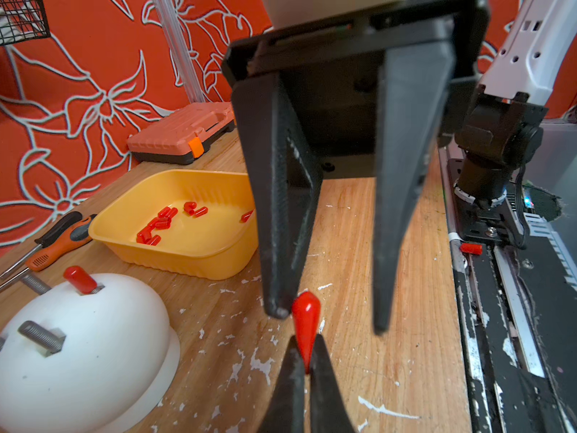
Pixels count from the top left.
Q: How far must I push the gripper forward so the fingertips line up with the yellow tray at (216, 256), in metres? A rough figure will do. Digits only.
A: 0.17
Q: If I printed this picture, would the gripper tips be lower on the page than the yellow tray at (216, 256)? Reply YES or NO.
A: YES
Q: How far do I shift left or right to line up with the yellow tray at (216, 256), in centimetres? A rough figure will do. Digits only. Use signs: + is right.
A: -11
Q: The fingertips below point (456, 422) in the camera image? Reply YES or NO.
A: NO
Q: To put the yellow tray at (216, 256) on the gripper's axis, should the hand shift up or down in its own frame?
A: down
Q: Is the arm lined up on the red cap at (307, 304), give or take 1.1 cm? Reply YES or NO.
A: NO
